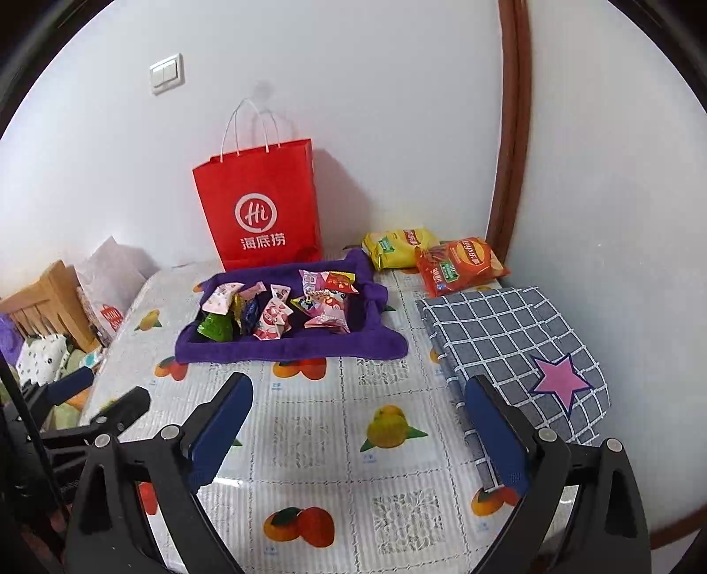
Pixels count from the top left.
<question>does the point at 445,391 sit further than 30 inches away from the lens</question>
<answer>no</answer>
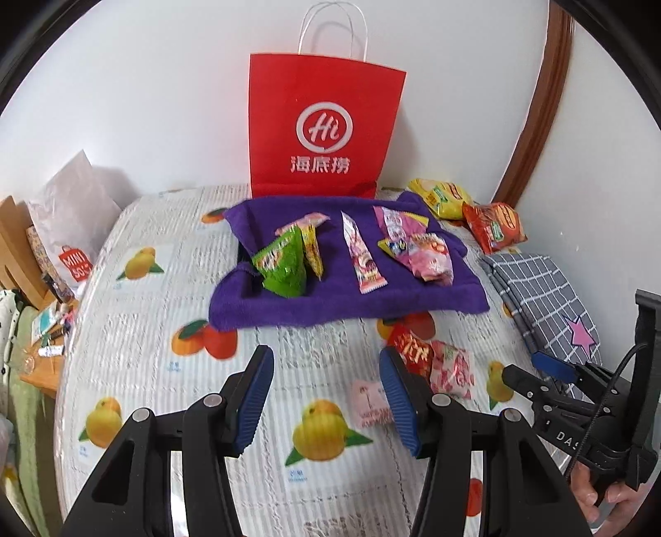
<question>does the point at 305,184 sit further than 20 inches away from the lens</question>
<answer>no</answer>
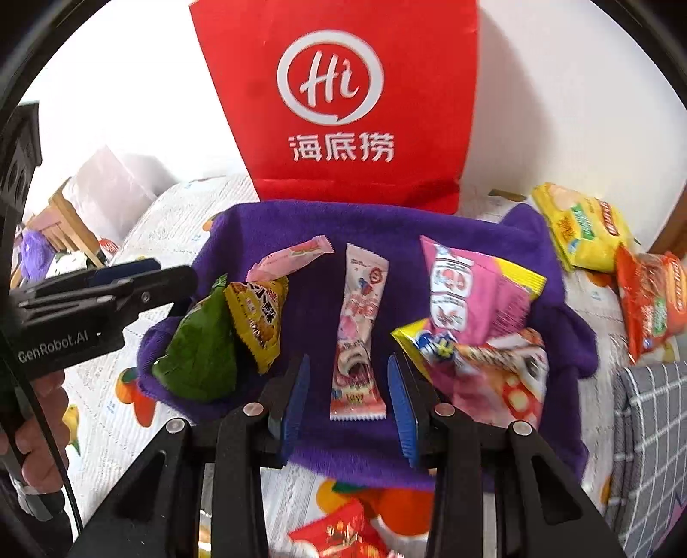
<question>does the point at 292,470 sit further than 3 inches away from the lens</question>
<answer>yes</answer>
